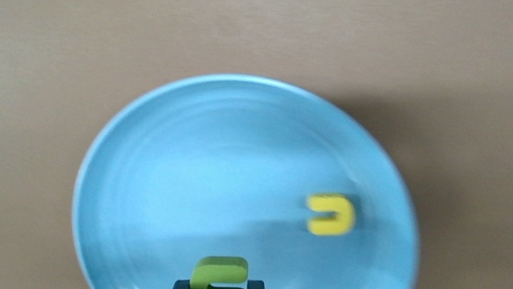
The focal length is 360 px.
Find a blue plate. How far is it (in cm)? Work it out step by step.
Position in the image: (207, 166)
Opposite edges: (74, 193), (414, 219)
Size in pixels = √((414 − 74)² + (219 − 193)²) = 341 px
Actual size ≈ 18.8 cm
Depth = focal length × actual size ÷ size in pixels = 360 × 18.8 ÷ 341 = 19.8 cm
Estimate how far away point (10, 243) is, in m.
0.26
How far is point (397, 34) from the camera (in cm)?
18.1
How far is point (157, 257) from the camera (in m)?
0.24
